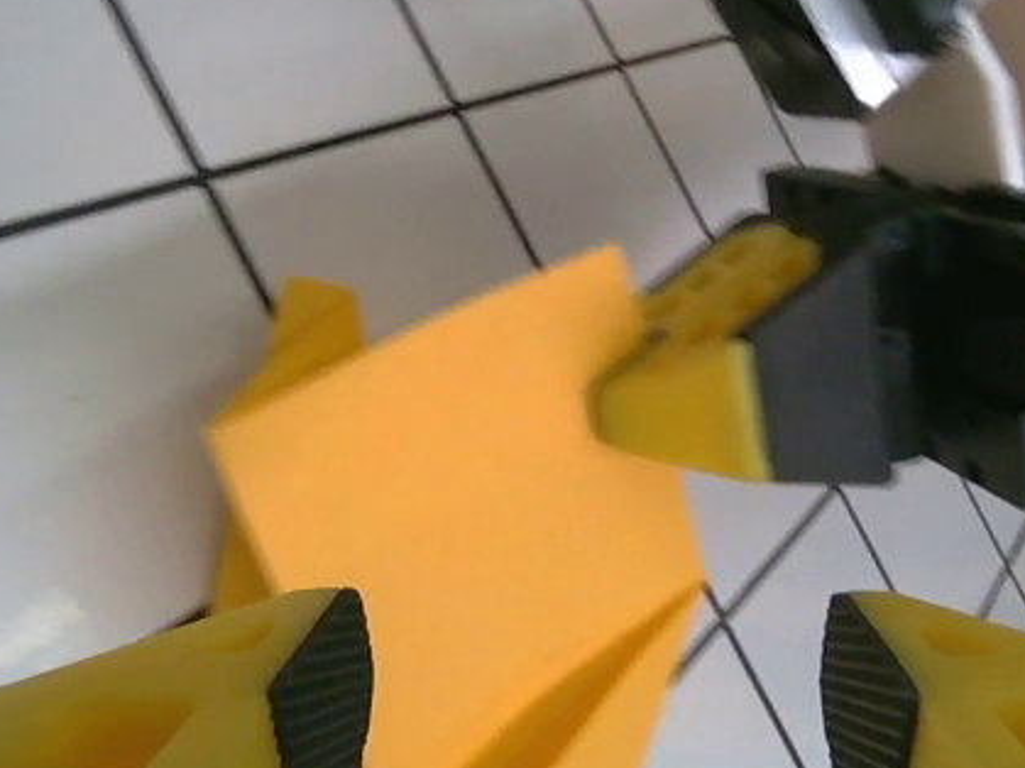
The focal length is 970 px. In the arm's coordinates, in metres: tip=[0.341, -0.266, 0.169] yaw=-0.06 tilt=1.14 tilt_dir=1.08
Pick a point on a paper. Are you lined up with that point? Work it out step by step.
Paper: at (468, 522)
Where the gripper would land if it went straight down: (75, 731)
Error right in the picture ~ 0.053 m
Error up in the picture ~ 0.040 m
Picture right, in the arm's axes = (cos(yaw), sin(yaw)) = (cos(-0.06), sin(-0.06)) = (0.998, -0.060)
Picture up, in the arm's axes = (-sin(yaw), cos(yaw)) = (0.060, 0.998)
Move = error right * picture right + error up * picture up = 0.053 * (0.998, -0.060) + 0.040 * (0.060, 0.998) = (0.055, 0.037) m
New position = tip + move = (0.341, -0.266) + (0.055, 0.037) = (0.396, -0.229) m
Distance to move = sqrt(0.055**2 + 0.037**2) = 0.066 m
Lined up (within 0.02 m)? 0.066 >= 0.02, so no
